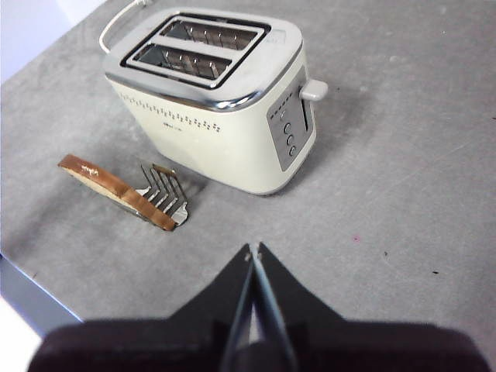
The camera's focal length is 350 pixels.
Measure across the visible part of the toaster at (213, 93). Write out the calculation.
Real size ≈ 27.3 cm
Edges: (104, 68), (314, 118)
Size in the image = √((314 − 104)² + (118 − 68)²) = 216 px
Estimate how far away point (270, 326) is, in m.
0.092
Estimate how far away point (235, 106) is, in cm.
34.8
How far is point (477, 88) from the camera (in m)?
0.511
